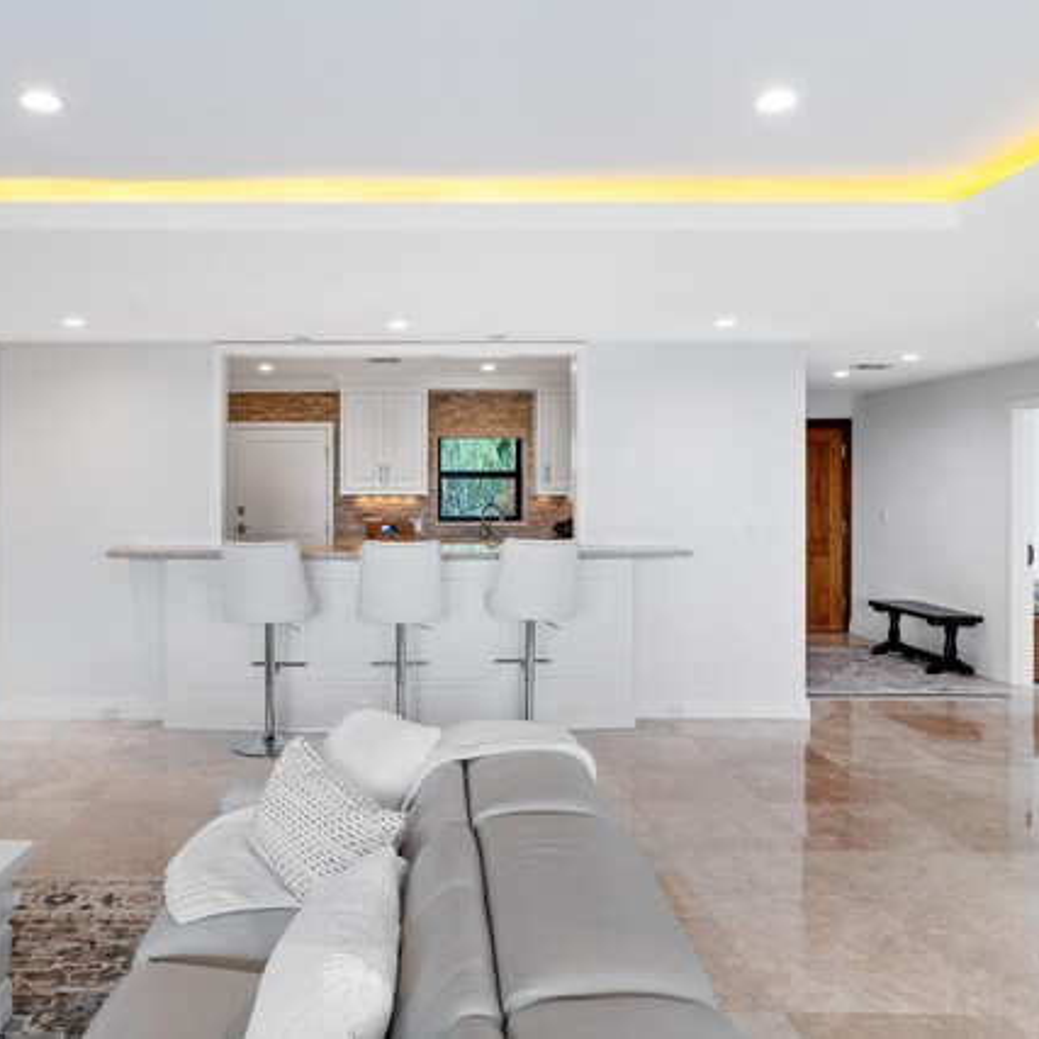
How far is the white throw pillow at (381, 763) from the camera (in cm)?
274.2
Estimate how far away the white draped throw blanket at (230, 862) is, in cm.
232.2
